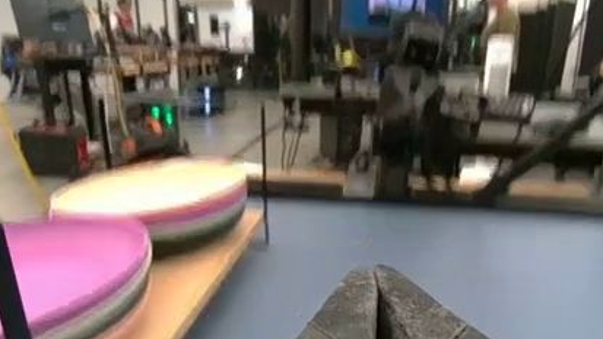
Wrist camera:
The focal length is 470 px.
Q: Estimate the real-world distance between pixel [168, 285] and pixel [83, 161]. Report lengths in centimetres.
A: 359cm
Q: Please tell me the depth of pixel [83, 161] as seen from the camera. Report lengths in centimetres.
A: 365cm
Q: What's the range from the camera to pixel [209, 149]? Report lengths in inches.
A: 121in
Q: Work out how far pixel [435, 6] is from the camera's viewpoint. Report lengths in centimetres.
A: 118cm
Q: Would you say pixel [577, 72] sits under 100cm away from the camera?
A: no
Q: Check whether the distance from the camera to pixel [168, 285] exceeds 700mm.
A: no
